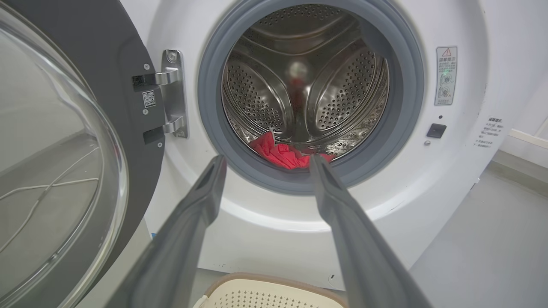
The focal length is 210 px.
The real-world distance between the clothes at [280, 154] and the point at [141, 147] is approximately 245 mm.
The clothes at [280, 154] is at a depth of 434 mm.
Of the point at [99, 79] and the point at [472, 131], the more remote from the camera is the point at [472, 131].
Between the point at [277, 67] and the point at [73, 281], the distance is 640 mm.
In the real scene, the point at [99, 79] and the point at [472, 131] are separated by 487 mm, point to point.
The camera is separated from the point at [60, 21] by 175 mm.
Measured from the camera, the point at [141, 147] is 290 mm away.
